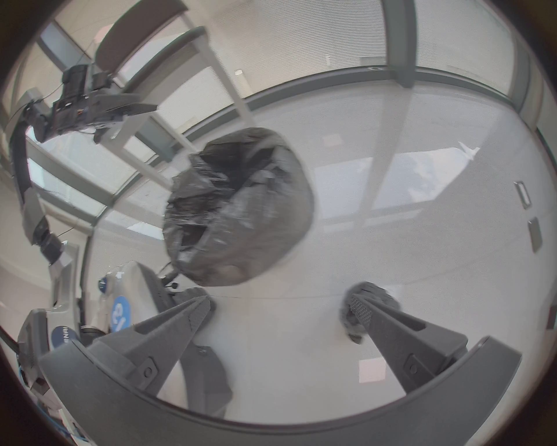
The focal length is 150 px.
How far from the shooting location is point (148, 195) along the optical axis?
82.1 centimetres

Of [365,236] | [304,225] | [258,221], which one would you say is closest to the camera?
[258,221]

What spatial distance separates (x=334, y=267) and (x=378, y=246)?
4.44 inches

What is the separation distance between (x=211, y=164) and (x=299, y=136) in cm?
38.5

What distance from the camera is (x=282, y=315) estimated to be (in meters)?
0.324

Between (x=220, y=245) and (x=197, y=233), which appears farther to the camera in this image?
(x=197, y=233)

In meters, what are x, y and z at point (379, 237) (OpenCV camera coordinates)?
(0.234, 0.034, 0.307)

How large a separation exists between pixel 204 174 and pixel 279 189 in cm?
16.7

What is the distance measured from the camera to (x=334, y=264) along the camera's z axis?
1.067ft

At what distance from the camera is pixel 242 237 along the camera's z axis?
0.148 m

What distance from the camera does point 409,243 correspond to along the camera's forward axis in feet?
0.902

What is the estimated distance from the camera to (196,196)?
0.227 m

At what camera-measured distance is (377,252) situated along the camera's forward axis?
0.298m

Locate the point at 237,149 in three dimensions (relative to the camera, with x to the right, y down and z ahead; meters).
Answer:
(-0.072, -0.131, 0.244)

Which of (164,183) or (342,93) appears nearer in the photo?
(164,183)

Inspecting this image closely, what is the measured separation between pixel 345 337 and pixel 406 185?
403 millimetres

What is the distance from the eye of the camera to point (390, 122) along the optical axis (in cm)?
39.5

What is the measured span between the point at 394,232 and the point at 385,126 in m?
0.386

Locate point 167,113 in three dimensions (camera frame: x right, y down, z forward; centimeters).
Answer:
(-70.1, -68.8, 67.6)

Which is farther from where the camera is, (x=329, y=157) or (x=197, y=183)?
(x=329, y=157)

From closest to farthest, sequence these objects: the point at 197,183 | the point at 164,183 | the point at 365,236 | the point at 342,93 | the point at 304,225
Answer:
the point at 304,225
the point at 197,183
the point at 365,236
the point at 164,183
the point at 342,93

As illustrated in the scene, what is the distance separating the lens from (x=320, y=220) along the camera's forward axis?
0.373 meters

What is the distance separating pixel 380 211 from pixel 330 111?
1.528ft
